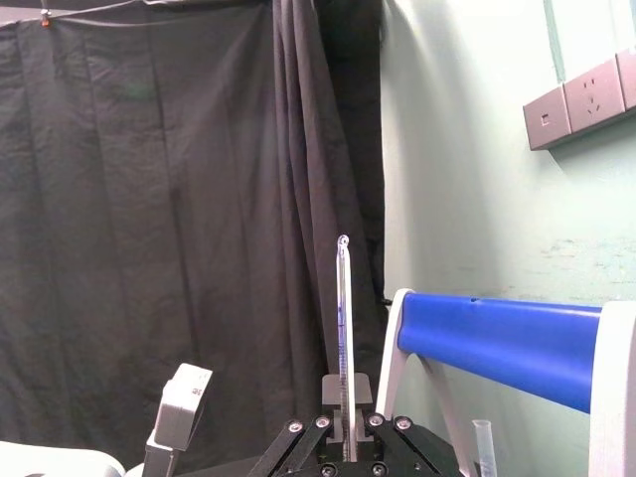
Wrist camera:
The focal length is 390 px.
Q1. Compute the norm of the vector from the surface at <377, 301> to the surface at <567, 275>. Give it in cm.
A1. 52.7

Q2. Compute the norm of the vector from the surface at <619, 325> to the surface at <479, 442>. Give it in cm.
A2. 24.7

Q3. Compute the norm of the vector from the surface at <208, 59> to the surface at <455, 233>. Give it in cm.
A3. 90.0

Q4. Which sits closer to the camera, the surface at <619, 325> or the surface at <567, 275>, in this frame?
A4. surface at <619, 325>

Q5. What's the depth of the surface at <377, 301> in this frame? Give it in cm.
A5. 113.6

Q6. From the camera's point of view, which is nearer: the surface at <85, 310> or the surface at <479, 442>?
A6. surface at <479, 442>

